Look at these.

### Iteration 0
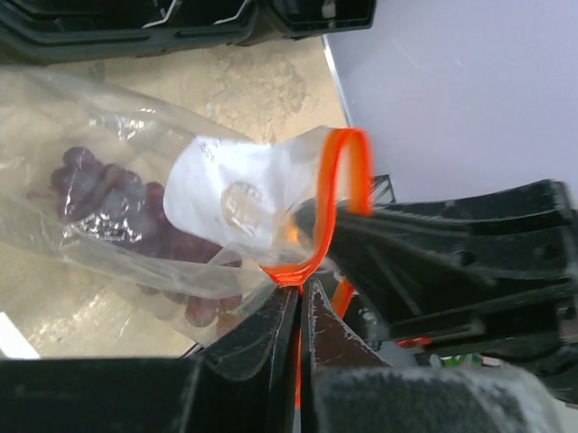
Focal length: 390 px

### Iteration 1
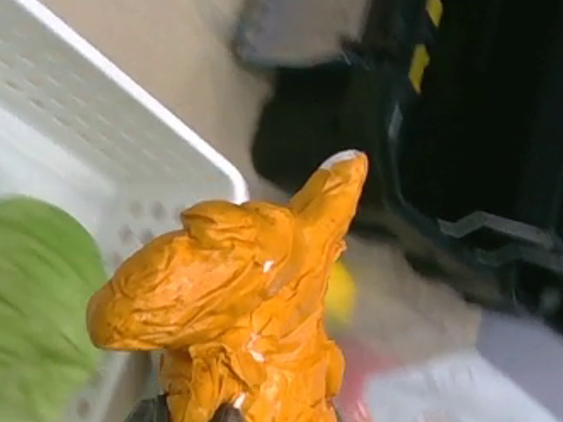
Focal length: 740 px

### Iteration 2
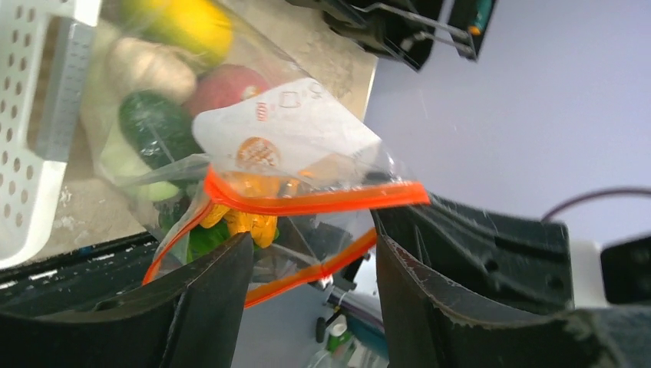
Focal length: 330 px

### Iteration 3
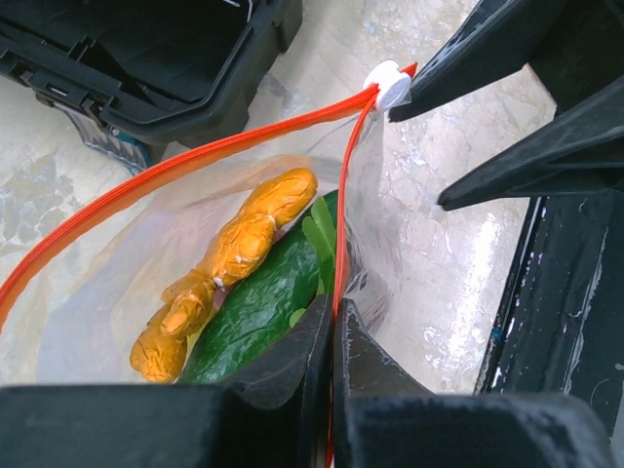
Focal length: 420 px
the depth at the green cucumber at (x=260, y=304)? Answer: In this image, the depth of the green cucumber at (x=260, y=304) is roughly 0.196 m.
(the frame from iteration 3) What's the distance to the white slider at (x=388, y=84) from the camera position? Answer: Relative to the camera, the white slider at (x=388, y=84) sits at a depth of 0.141 m.
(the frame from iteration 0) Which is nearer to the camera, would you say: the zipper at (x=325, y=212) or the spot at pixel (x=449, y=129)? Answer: The zipper at (x=325, y=212) and the spot at pixel (x=449, y=129) differ in depth, and the closer of them is the zipper at (x=325, y=212).
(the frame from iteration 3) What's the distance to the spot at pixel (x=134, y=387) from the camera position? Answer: From where the picture was taken, the spot at pixel (x=134, y=387) is about 0.035 m away.
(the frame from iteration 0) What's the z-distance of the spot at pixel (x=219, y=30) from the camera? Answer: The distance from the camera to the spot at pixel (x=219, y=30) is 0.307 m.
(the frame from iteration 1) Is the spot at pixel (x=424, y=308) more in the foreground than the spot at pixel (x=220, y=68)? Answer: no
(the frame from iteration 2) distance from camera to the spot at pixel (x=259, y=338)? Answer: The camera sees the spot at pixel (x=259, y=338) at a depth of 0.600 m.
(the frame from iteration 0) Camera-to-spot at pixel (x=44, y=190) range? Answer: The estimated depth of the spot at pixel (x=44, y=190) from the camera is 0.312 m.
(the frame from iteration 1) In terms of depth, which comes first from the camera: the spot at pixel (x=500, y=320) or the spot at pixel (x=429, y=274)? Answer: Comparing how far the spot at pixel (x=500, y=320) and the spot at pixel (x=429, y=274) are from the camera, the nearer is the spot at pixel (x=429, y=274).
